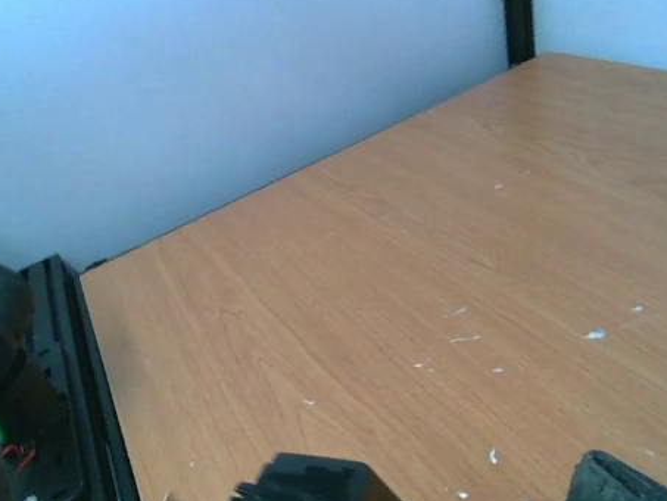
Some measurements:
- What's the depth to pixel <158, 478>?
[A] 386mm
[B] 182mm
[C] 86mm
[D] 40mm
- [A]
- I wonder if pixel <367, 264> is further away from the camera than pixel <591, 355>.
[A] Yes
[B] No
- [A]
- am i right that pixel <140, 366> is further from camera than pixel <405, 403>
[A] No
[B] Yes
- [B]
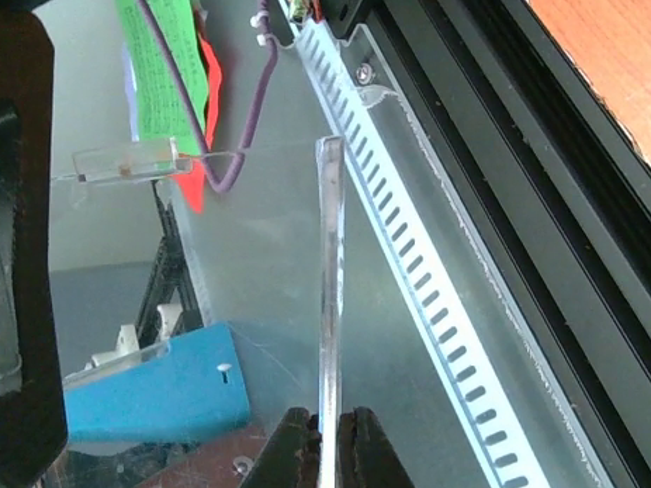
- What's the depth to pixel <596, 298>?
[A] 218mm
[B] 512mm
[C] 785mm
[D] 334mm
- [A]
- I wonder if pixel <265, 55> is further away from the camera than pixel <445, 332>.
[A] Yes
[B] No
- [A]
- am i right that pixel <598, 221> is further from camera than pixel <449, 398>
[A] Yes
[B] No
- [B]
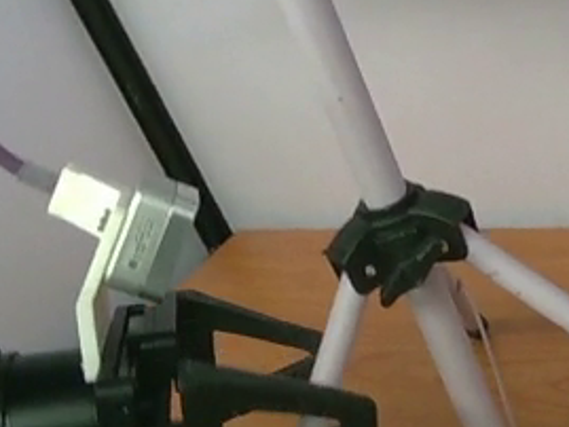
- What's the depth to pixel <62, 225>?
[A] 964mm
[B] 1894mm
- [A]
- I wonder if pixel <515, 77> is further away from the camera than pixel <119, 96>.
[A] No
[B] Yes
- [A]
- am i right that pixel <546, 358> is further from camera than pixel <432, 324>
[A] No
[B] Yes
- [B]
